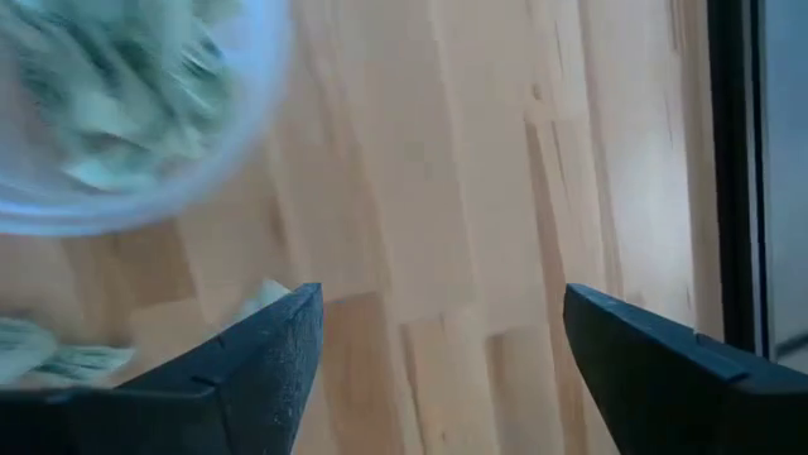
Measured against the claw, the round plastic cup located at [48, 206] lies left.
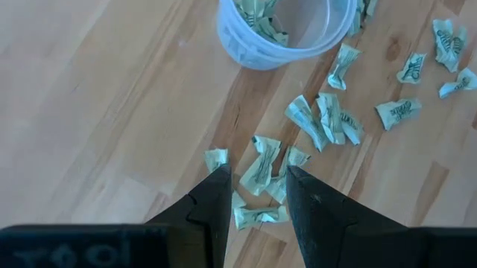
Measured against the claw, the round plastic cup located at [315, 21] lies right.
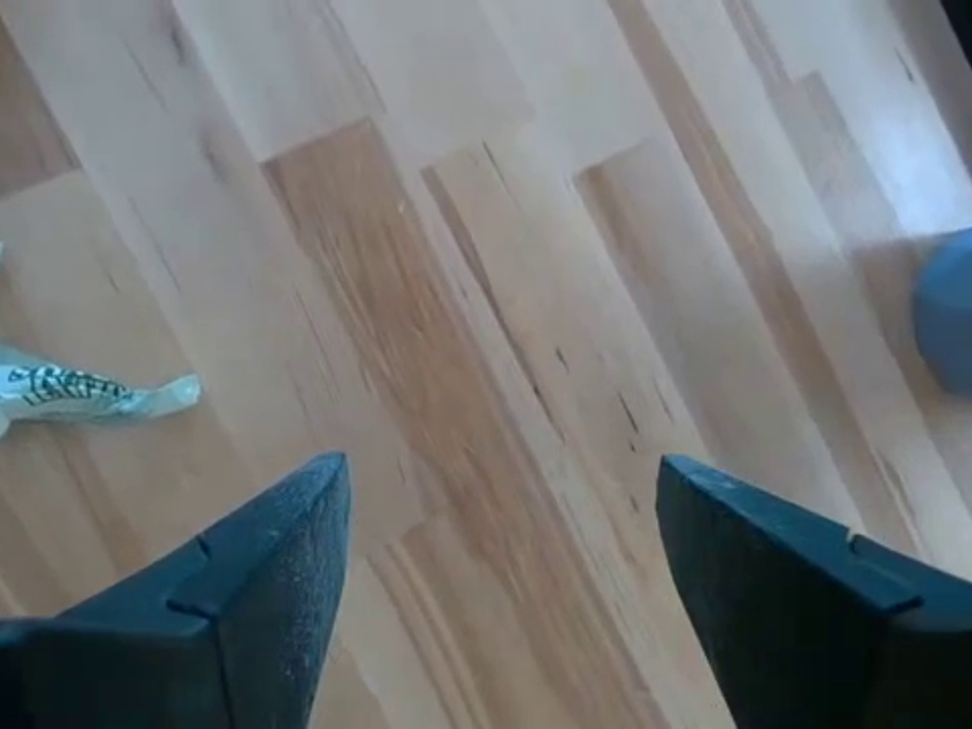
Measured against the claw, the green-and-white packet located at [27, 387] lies left.
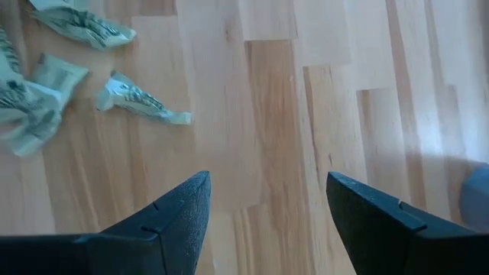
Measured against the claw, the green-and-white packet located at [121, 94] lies left.
